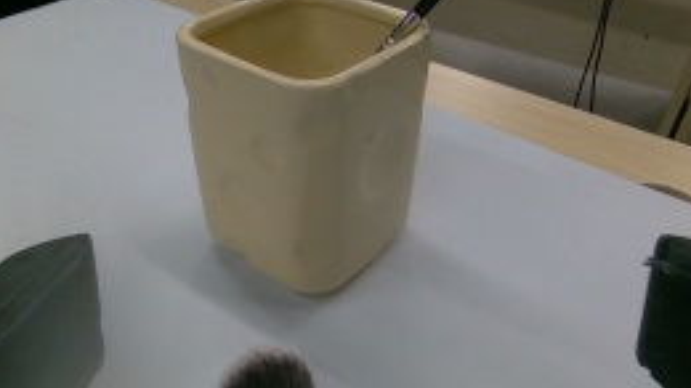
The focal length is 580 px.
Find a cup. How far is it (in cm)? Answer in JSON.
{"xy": [304, 99], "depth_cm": 19.5}
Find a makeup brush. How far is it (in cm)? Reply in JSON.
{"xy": [267, 386], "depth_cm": 20.1}
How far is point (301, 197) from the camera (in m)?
0.223
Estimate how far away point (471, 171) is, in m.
0.338
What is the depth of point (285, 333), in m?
0.248
